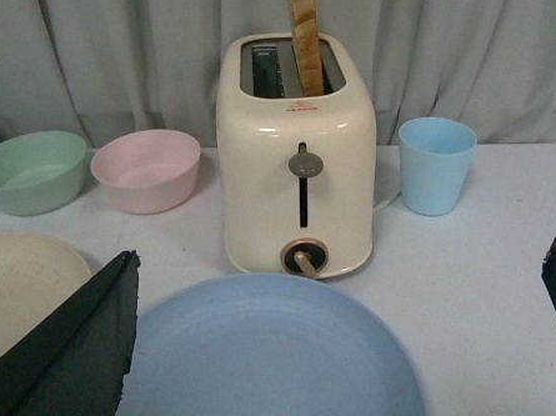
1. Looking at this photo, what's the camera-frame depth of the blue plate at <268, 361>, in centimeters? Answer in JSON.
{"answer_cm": 36.3}
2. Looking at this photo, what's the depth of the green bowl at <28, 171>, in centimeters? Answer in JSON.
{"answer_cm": 58.0}
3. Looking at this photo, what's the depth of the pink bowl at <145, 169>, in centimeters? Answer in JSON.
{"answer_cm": 58.6}
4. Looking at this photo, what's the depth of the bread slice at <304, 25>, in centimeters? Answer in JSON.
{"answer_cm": 40.9}
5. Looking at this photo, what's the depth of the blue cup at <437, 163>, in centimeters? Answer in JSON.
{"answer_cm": 47.2}
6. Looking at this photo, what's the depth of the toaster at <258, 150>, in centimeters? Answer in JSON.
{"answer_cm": 36.6}
